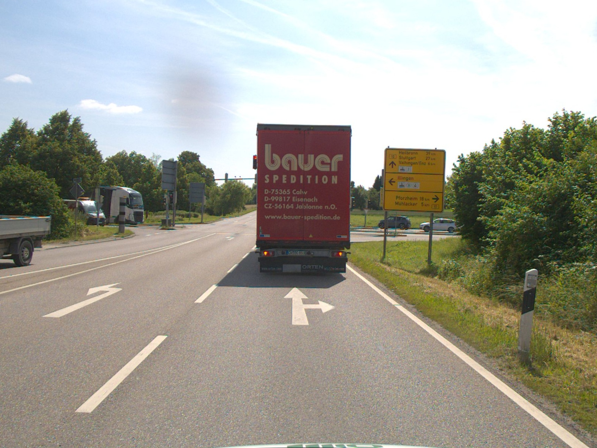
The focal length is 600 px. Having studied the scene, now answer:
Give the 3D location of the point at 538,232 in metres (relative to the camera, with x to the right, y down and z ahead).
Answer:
(5.99, 0.20, 15.01)

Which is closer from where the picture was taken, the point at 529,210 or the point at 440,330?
the point at 440,330

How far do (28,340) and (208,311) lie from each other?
311 centimetres

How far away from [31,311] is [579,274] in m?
10.4

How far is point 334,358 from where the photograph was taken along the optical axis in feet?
22.1

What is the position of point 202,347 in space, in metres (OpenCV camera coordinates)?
(-1.15, 1.39, 7.19)

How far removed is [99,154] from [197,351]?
5261 centimetres

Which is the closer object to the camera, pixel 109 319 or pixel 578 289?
pixel 109 319

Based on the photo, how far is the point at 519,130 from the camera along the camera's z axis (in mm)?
23295

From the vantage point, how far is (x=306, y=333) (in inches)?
321

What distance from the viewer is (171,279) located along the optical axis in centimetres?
1470

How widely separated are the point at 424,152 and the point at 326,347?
18988mm

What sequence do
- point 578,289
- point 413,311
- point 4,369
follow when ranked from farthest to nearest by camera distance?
1. point 578,289
2. point 413,311
3. point 4,369

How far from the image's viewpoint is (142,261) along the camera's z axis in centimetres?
1990

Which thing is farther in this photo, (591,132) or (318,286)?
(591,132)

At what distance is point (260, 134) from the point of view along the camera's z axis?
1597cm

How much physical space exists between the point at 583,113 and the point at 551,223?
8.15 metres

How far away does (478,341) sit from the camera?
781cm

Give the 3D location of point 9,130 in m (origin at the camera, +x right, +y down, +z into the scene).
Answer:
(-26.78, -8.27, 56.01)

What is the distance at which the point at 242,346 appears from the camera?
7282 mm

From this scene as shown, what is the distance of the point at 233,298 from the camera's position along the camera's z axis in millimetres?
11601

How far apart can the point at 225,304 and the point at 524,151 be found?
13.3 meters

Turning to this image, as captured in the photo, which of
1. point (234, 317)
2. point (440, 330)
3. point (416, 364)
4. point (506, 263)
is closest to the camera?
point (416, 364)
